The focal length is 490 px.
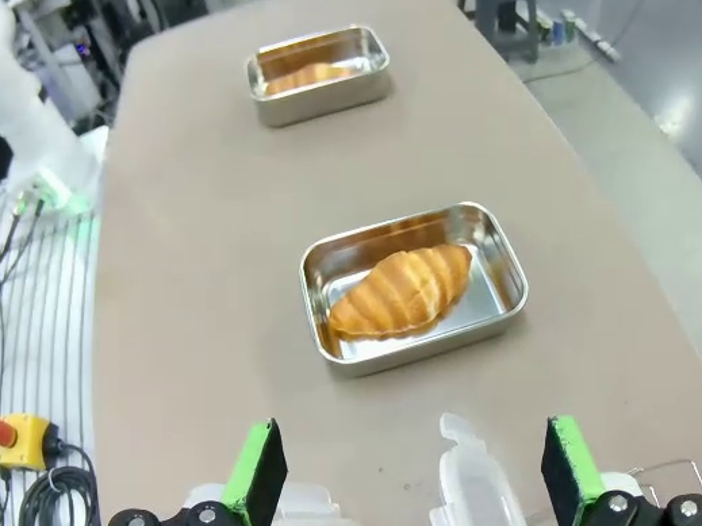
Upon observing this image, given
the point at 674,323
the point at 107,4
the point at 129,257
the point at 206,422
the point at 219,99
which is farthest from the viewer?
the point at 107,4

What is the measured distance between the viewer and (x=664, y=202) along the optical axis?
1353 millimetres

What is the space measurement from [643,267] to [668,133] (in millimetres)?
1503

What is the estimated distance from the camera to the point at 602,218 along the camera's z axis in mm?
445

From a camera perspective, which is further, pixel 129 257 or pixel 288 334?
pixel 129 257

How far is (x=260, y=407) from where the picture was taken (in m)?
0.426

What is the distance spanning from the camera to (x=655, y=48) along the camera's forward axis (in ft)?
5.898

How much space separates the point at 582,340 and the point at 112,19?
315.7 centimetres

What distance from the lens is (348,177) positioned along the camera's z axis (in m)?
0.561

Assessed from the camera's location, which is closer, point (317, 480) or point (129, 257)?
point (317, 480)

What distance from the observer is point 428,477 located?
35.6 centimetres

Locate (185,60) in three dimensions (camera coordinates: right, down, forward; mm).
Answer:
(-316, -388, 854)

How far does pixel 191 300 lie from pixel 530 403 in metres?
0.359

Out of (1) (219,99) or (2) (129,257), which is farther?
(1) (219,99)

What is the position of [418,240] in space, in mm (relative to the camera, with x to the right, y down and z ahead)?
(64, -22, 466)

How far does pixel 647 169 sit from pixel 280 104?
1.365m

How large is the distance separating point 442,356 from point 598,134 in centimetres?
151.7

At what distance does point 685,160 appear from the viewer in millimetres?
1426

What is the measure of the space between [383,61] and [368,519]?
1.748ft

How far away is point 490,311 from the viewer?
1.382 ft

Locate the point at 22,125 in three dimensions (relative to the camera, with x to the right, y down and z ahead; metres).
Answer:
(-0.606, -0.259, 0.744)

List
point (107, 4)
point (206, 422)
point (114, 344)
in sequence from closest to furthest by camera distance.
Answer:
point (206, 422)
point (114, 344)
point (107, 4)

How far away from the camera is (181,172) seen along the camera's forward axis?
2.139ft
